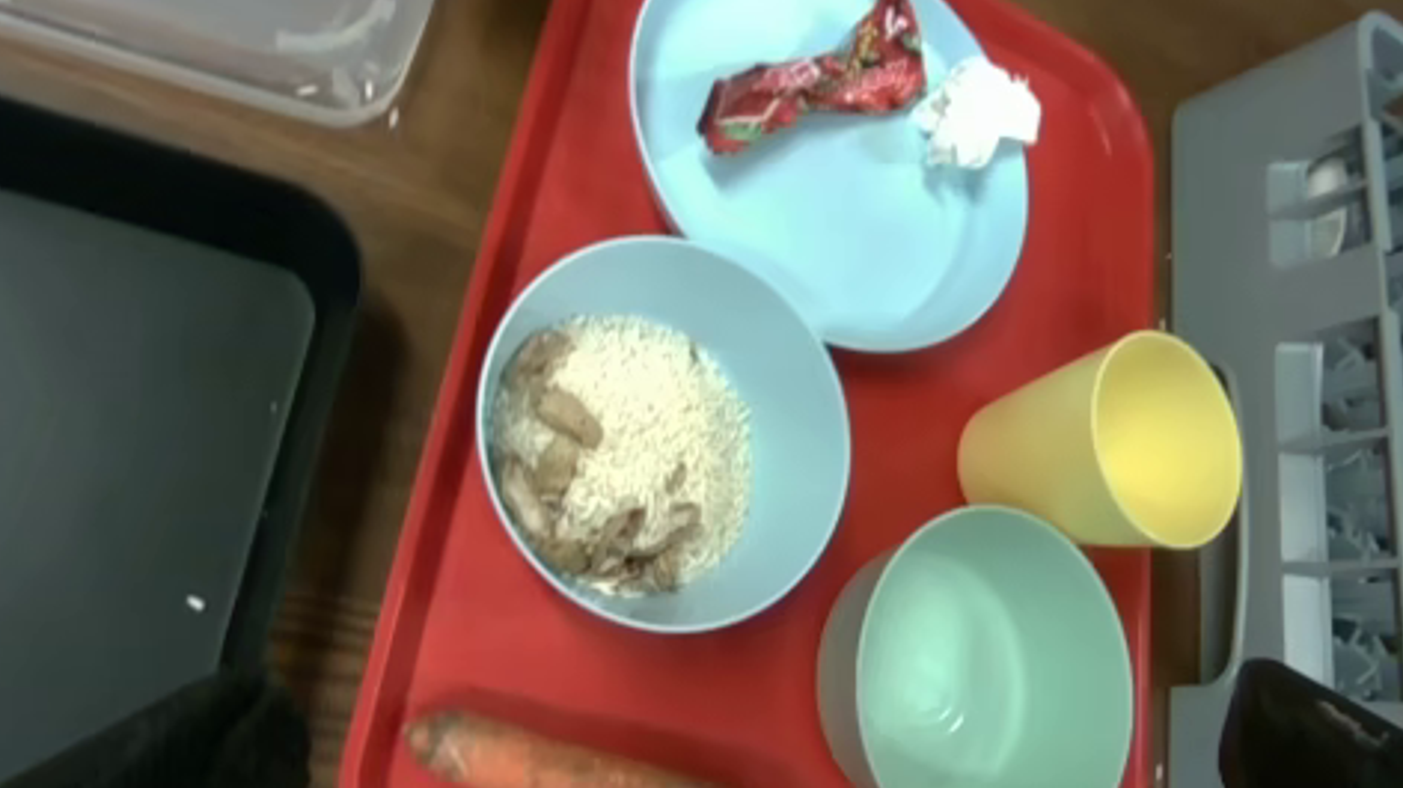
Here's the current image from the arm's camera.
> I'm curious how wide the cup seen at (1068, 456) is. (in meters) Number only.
0.067
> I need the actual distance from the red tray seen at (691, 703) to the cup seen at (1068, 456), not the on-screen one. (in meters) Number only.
0.150
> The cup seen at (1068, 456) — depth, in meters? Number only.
0.326
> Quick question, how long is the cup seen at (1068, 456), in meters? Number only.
0.100
